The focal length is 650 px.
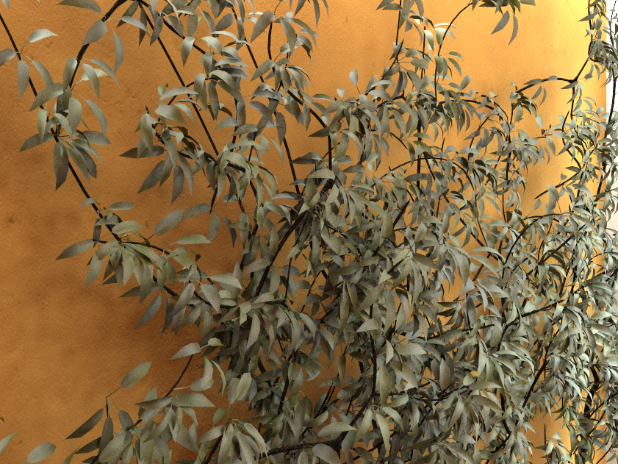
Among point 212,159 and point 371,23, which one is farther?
point 371,23

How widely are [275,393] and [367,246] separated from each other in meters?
0.43

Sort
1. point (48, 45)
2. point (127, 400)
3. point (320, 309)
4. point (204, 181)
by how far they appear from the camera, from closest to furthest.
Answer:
point (48, 45) → point (127, 400) → point (204, 181) → point (320, 309)

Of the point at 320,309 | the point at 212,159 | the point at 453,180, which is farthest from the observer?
the point at 453,180

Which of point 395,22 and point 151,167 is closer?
point 151,167

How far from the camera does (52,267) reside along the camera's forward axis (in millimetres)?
1431

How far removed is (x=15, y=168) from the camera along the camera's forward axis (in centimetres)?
137

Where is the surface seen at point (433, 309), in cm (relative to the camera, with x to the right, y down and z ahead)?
(31, 19, 163)

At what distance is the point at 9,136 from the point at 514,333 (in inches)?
55.1

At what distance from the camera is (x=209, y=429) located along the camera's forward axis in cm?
170

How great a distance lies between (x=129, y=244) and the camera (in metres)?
1.35

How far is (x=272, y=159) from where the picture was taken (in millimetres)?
1821

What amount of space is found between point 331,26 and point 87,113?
82cm

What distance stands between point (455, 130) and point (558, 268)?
0.61m

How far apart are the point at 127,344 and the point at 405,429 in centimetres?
77

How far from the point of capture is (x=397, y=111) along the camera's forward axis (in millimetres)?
1650

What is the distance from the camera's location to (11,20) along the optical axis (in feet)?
4.47

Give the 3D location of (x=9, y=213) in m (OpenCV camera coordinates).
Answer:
(-0.64, -0.04, 1.37)

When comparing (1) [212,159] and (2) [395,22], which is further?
(2) [395,22]

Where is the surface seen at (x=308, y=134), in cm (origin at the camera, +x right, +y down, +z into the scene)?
(0, -28, 190)

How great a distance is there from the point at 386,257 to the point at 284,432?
1.57 feet

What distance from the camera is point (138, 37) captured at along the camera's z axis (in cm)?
155

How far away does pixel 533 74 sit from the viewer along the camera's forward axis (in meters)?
2.67
